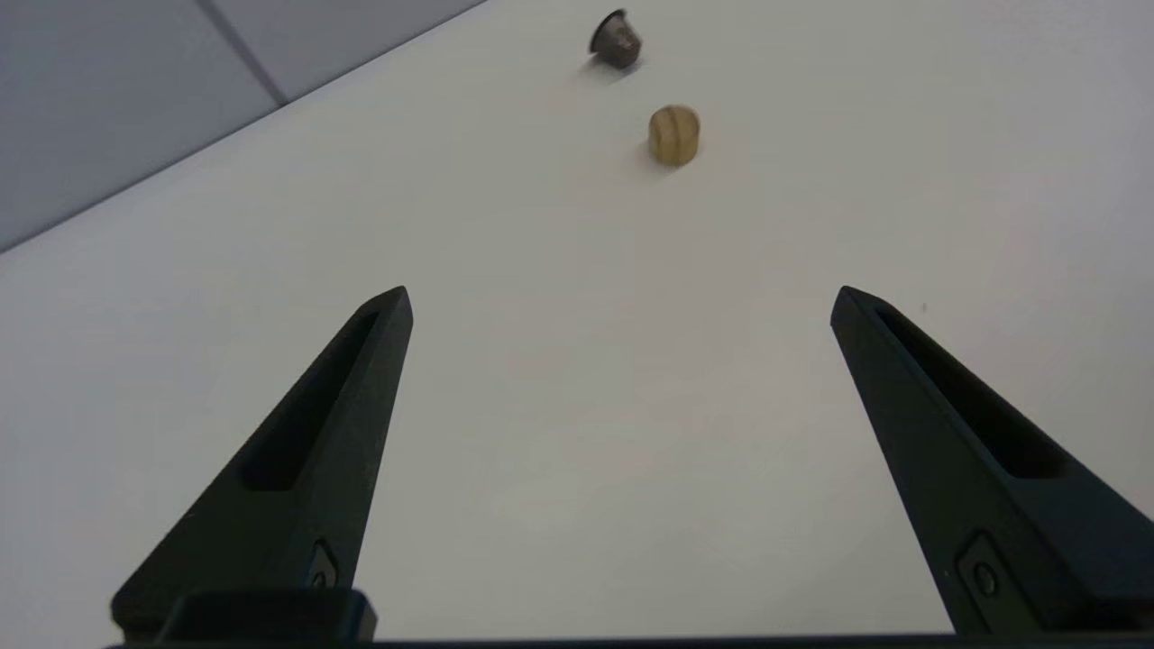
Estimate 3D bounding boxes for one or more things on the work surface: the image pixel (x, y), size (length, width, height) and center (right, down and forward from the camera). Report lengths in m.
small wooden cylinder: [673, 130]; [0.030, 0.029, 0.022]; [0.063, -0.121, 0.377] m

